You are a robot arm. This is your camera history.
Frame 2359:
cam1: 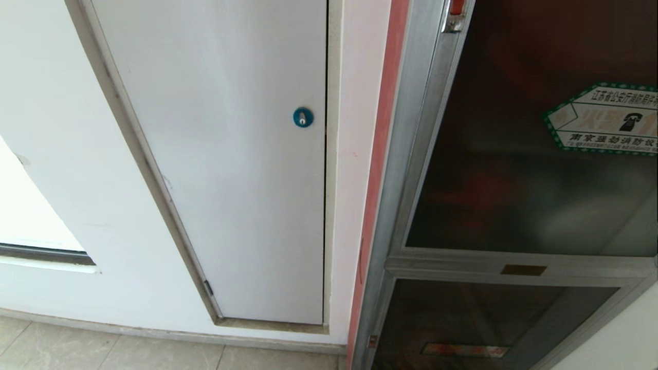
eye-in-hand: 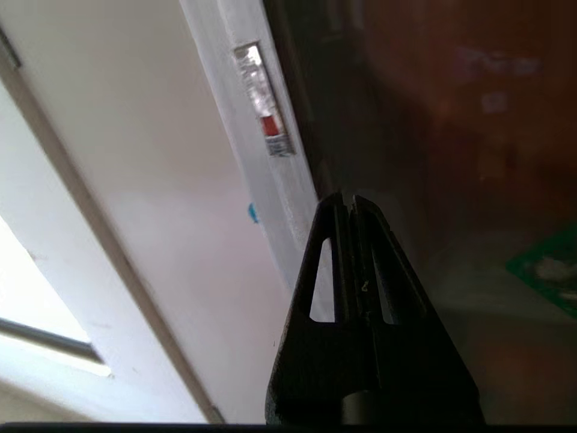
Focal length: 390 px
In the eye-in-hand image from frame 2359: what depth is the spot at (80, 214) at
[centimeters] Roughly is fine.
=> 92
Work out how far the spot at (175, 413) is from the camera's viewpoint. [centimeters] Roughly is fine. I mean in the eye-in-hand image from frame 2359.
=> 126
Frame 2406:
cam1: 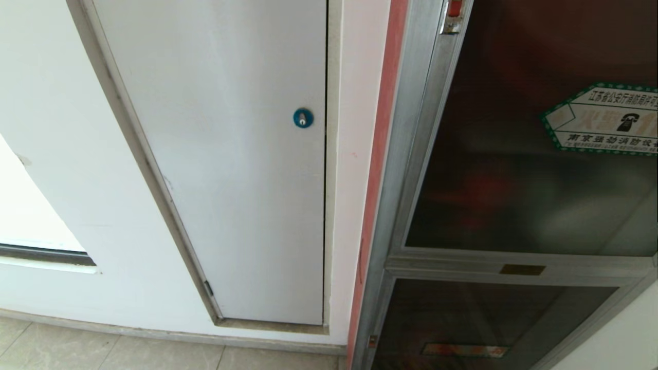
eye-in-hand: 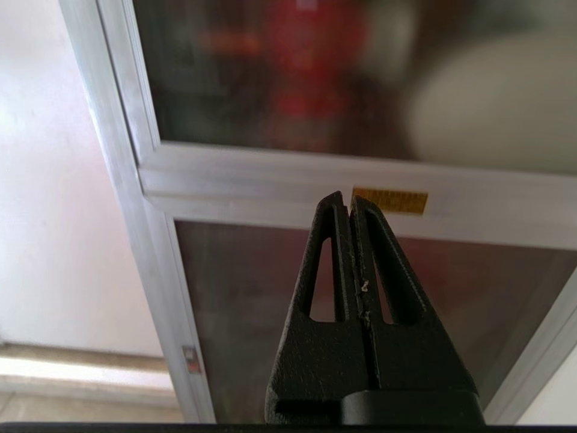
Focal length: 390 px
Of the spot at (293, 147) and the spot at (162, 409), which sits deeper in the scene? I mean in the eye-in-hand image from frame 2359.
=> spot at (162, 409)
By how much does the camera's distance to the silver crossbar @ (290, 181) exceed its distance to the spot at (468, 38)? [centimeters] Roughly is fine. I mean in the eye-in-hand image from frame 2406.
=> 11
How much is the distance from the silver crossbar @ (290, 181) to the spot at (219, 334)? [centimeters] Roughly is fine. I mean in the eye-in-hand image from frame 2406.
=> 33
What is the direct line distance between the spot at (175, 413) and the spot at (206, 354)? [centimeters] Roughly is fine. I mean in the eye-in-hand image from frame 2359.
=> 38
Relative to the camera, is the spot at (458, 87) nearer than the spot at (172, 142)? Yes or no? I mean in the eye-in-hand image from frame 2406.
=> yes
